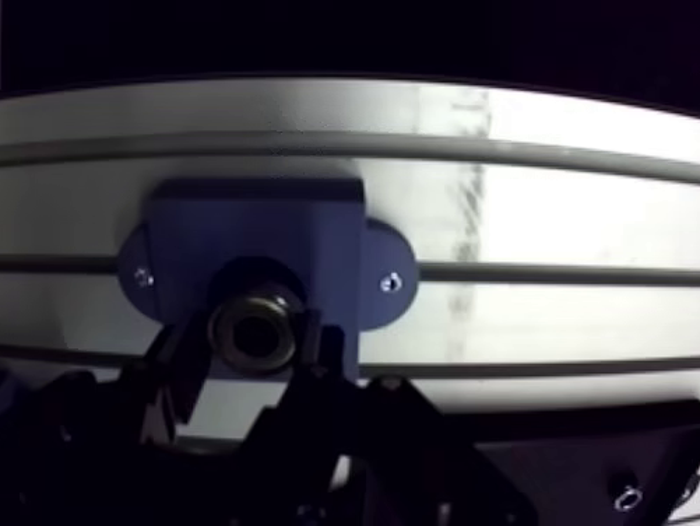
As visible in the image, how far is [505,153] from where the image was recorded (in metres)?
0.194

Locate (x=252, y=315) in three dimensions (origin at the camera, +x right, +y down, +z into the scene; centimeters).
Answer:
(-3.2, 1.7, 17.2)

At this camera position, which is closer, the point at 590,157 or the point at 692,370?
the point at 590,157

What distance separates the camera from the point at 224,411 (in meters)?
0.243

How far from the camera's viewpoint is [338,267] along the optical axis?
0.181 m

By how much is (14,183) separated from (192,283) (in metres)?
0.094

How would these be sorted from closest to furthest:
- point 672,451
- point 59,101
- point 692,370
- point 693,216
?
1. point 59,101
2. point 693,216
3. point 692,370
4. point 672,451

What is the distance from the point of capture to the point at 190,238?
6.95 inches

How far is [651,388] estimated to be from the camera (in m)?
0.243

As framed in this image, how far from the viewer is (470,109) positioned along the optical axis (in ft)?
0.600

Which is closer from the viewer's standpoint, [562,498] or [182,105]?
[182,105]

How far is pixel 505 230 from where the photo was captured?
20.3cm

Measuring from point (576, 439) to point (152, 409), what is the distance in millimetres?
201

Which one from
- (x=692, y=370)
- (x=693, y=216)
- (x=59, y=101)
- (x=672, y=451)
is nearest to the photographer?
(x=59, y=101)

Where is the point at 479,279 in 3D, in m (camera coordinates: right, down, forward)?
(0.053, 0.006, 0.215)

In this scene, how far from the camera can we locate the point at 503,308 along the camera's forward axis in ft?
0.717

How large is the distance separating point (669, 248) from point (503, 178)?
0.089 m

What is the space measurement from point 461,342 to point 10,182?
0.205m

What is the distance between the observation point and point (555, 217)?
0.201 m

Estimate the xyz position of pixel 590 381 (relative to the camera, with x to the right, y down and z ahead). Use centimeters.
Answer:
(11.7, 5.7, 23.9)

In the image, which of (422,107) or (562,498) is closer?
(422,107)

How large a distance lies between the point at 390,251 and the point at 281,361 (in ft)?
0.187

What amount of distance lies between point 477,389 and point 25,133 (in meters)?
0.226
